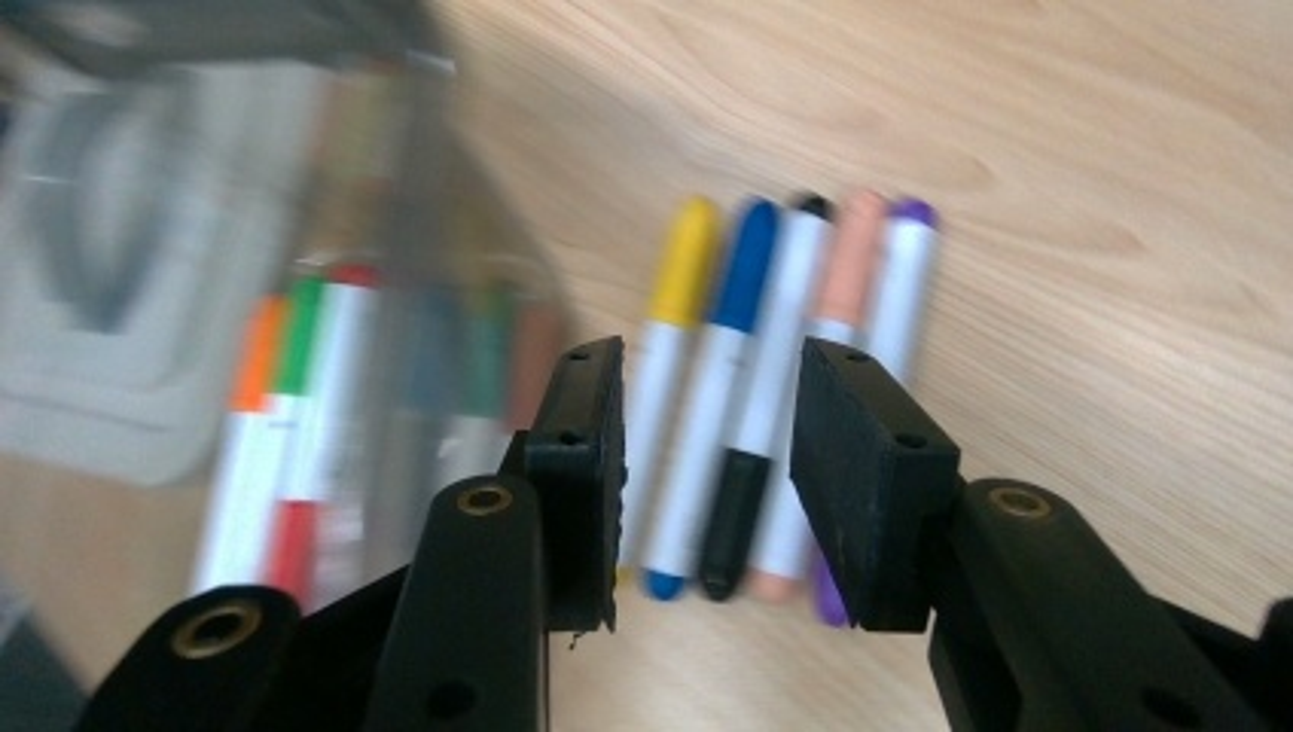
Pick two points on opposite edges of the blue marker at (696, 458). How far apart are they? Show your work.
Actual size ≈ 13.3 cm
Opposite edges: (659, 599), (764, 204)
Size in the image = √((764 − 659)² + (599 − 204)²) = 409 px
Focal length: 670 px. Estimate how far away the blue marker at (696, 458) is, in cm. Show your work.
Distance = focal length × actual size / size in the image = 670 × 13.3 / 409 = 21.8 cm
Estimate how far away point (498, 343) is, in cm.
23.0
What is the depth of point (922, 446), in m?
0.073
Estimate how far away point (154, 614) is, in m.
0.266
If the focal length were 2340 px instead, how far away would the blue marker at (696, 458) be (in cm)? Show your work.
Distance = focal length × actual size / size in the image = 2340 × 13.3 / 409 = 76.1 cm
